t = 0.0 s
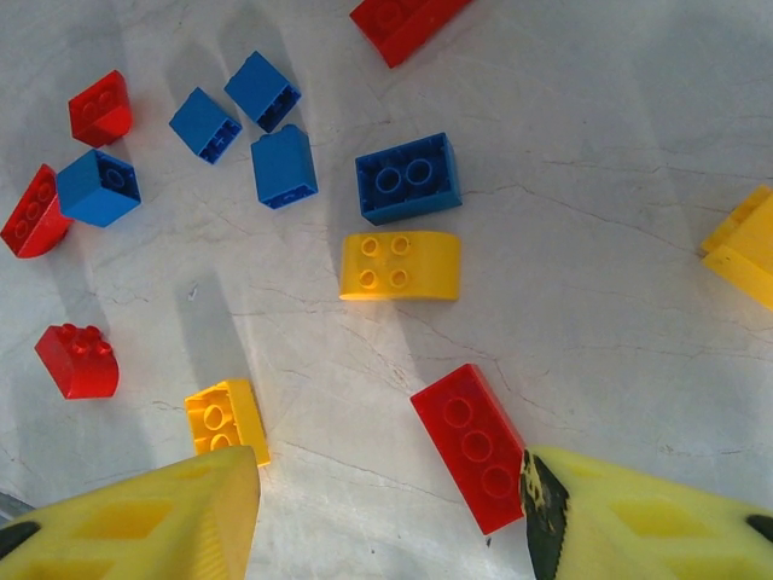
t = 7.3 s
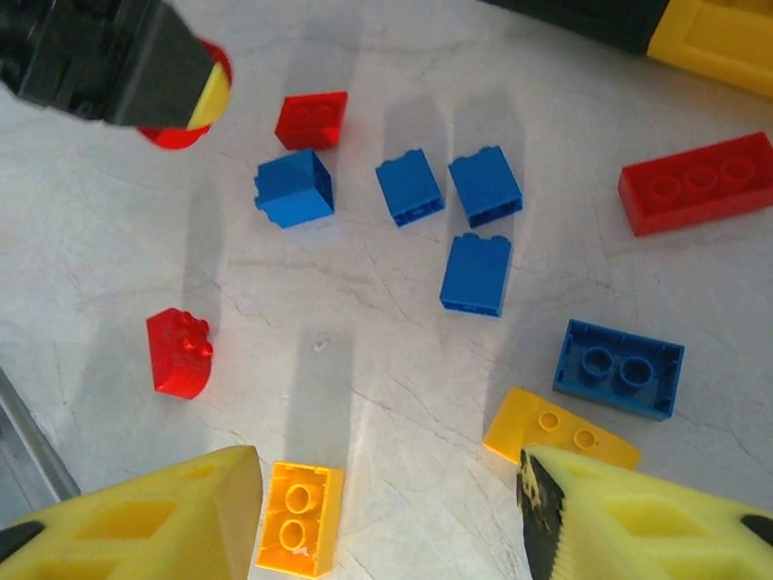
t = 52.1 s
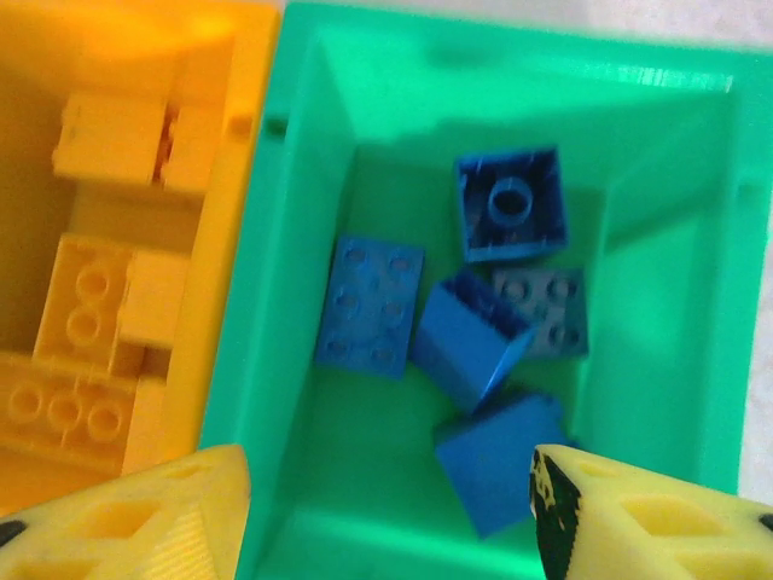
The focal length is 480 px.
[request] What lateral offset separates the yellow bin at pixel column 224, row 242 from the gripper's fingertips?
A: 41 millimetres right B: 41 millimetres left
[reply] B: 41 millimetres left
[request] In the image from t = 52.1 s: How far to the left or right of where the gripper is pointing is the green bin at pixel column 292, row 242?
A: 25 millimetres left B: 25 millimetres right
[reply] A: 25 millimetres left
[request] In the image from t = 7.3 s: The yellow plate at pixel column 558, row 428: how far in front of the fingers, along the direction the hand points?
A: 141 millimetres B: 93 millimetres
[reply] B: 93 millimetres
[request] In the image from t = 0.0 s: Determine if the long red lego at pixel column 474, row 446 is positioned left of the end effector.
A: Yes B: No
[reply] B: No
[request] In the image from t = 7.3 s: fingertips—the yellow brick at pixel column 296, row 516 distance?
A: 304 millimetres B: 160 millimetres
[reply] B: 160 millimetres
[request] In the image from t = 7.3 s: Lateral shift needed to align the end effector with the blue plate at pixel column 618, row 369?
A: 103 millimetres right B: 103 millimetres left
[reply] A: 103 millimetres right
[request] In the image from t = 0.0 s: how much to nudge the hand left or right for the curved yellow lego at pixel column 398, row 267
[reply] 7 millimetres right
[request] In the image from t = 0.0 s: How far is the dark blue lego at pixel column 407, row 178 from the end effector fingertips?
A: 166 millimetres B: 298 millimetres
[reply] A: 166 millimetres
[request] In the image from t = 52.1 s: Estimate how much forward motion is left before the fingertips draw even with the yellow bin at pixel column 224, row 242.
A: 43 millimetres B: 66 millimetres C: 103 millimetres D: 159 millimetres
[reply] A: 43 millimetres
